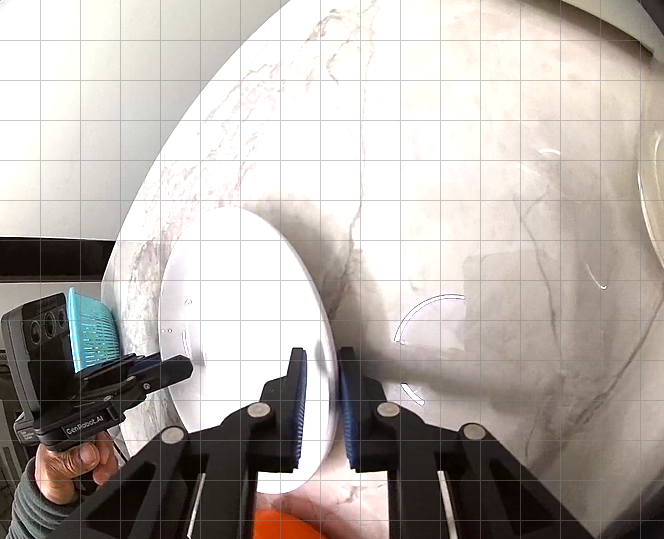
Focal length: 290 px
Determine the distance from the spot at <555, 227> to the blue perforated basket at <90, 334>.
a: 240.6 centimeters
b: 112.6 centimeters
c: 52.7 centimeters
c: 52.7 centimeters
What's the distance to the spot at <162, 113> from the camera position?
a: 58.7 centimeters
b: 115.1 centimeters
a: 58.7 centimeters
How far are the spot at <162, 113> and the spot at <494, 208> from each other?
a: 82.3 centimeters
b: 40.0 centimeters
a: 82.3 centimeters
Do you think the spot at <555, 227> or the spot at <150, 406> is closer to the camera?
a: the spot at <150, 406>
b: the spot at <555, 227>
b: the spot at <555, 227>
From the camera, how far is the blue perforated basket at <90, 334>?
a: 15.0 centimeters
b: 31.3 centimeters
b: 31.3 centimeters
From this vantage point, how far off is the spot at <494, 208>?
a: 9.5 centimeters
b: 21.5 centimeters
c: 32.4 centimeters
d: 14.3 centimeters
a: 9.5 centimeters
